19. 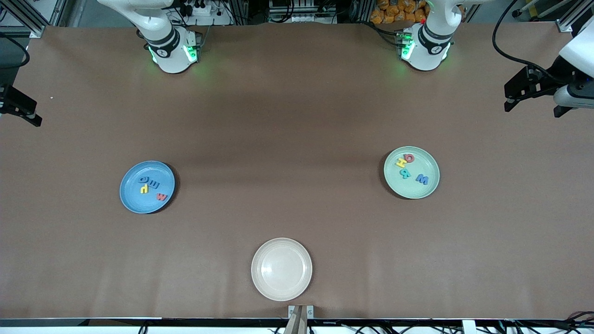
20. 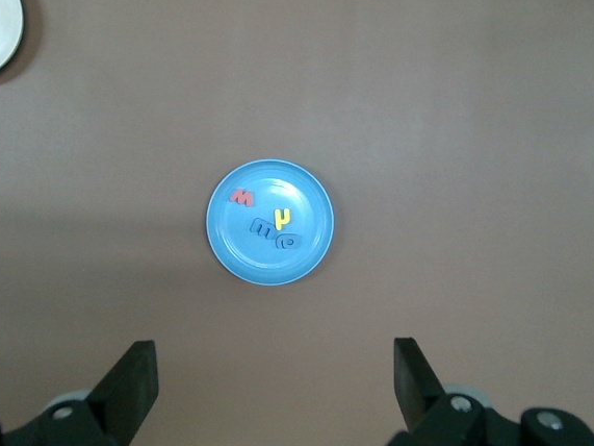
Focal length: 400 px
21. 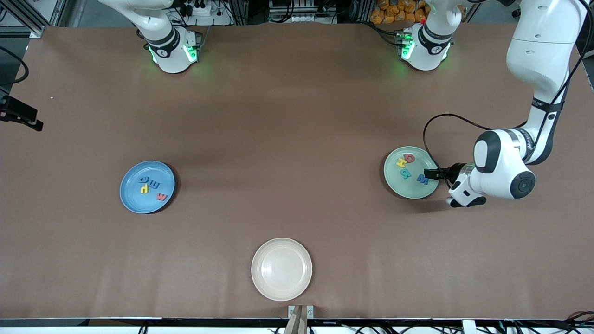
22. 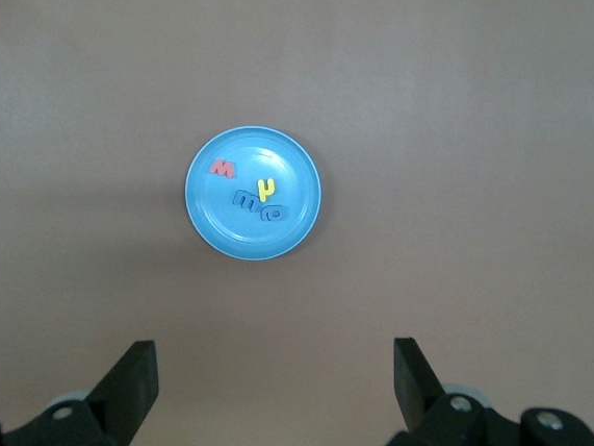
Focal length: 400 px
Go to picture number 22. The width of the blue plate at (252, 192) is 199 millimetres.
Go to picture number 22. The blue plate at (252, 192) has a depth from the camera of 607 millimetres.
